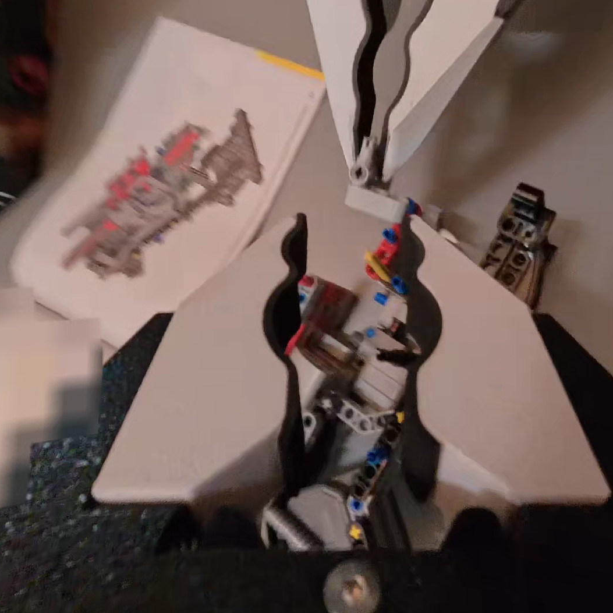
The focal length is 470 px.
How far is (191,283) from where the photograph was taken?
10.35 inches

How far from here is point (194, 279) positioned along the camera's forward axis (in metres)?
0.263

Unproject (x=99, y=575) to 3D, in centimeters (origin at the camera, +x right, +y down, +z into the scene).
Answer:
(-2.3, 3.1, 6.0)

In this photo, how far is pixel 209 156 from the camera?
278 mm

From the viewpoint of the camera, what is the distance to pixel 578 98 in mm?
214

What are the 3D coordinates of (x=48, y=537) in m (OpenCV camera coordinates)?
(-0.031, 0.028, 0.065)

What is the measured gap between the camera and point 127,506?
6.7 centimetres

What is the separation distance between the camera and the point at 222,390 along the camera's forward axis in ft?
0.267

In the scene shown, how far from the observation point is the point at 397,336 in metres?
0.225

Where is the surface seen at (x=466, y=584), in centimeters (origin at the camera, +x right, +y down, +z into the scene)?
(1.8, 3.0, 5.2)

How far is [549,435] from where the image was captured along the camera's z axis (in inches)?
2.74

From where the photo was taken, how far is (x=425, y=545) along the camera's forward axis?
0.740 feet
